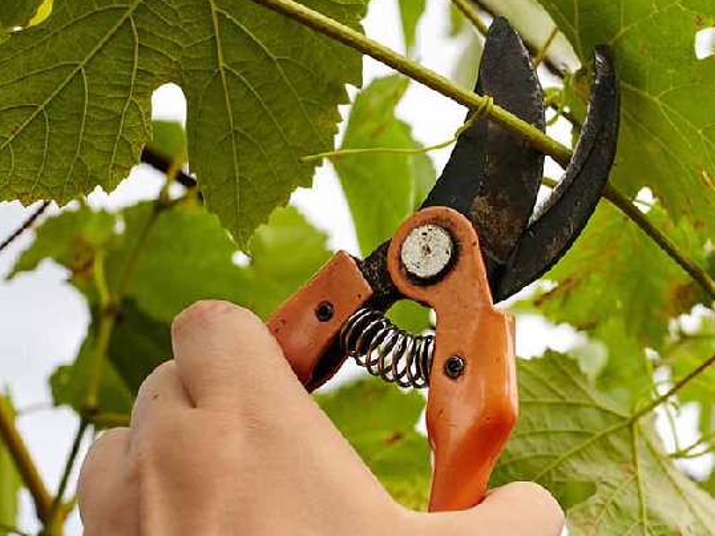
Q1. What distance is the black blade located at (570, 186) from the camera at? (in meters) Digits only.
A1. 0.483

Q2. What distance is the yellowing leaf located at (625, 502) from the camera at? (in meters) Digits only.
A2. 0.582

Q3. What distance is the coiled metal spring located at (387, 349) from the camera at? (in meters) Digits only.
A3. 0.464

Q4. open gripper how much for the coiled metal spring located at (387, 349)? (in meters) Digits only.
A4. 0.012

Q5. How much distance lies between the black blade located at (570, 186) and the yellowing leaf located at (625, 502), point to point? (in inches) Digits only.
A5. 5.1

